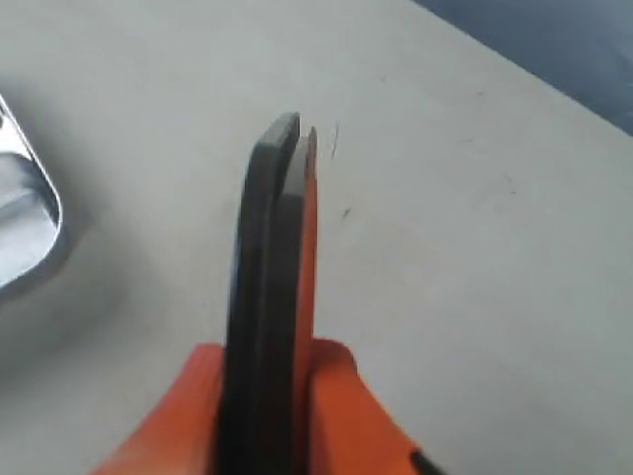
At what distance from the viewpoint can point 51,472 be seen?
393mm

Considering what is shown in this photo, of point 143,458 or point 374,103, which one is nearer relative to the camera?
point 143,458

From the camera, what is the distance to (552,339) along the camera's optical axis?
457 mm

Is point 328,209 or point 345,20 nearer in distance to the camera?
point 328,209

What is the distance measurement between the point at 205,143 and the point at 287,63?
0.092 meters

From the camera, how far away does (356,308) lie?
448 millimetres

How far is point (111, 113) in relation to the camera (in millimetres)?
473

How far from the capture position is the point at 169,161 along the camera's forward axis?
465 millimetres

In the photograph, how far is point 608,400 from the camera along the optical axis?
450 mm

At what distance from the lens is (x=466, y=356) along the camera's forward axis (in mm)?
447

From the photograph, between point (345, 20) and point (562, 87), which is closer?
point (345, 20)

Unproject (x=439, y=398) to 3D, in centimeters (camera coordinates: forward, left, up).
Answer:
(43.7, -7.9, -10.3)

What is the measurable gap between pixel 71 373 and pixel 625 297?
0.373 m

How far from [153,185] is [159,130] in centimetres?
4.4

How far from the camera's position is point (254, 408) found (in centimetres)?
8.7

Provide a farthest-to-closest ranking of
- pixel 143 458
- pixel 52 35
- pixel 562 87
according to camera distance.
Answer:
pixel 562 87
pixel 52 35
pixel 143 458

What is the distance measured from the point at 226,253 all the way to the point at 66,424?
14.7cm

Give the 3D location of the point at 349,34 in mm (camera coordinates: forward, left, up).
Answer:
(515, -26, 159)

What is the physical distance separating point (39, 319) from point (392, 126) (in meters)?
0.282

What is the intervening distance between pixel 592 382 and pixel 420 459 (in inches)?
16.17

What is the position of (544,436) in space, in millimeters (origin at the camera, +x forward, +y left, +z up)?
(438, -144, -126)

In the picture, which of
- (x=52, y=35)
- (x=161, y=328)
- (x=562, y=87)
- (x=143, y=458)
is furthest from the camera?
(x=562, y=87)

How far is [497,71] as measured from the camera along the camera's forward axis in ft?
1.698
